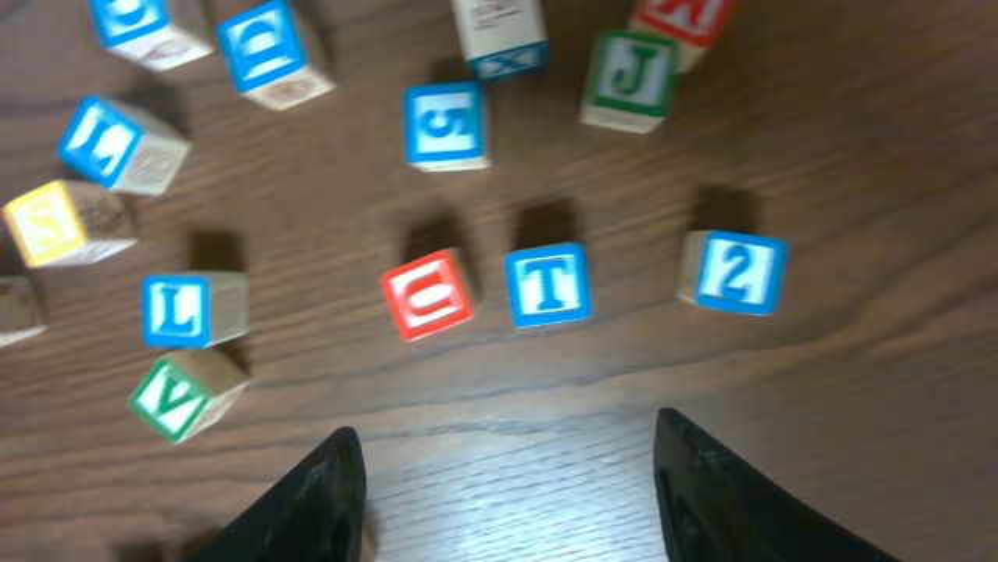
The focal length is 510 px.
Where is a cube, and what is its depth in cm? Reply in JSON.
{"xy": [272, 47], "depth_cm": 20.4}
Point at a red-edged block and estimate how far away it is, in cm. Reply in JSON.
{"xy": [424, 288], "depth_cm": 20.6}
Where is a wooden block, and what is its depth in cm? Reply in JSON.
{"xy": [192, 387], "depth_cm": 21.8}
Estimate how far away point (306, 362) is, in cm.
24.5
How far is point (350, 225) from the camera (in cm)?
23.8
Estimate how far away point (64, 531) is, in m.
0.263
